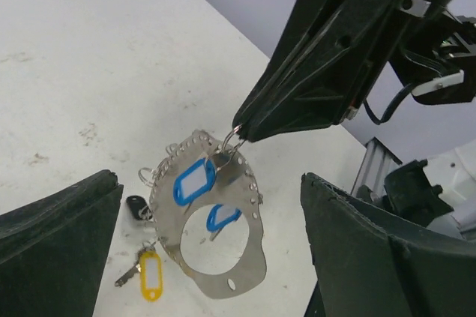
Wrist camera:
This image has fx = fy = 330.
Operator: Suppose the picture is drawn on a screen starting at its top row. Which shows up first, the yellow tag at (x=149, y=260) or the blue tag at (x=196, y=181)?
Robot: the blue tag
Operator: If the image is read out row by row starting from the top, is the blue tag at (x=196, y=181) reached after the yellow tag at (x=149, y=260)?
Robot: no
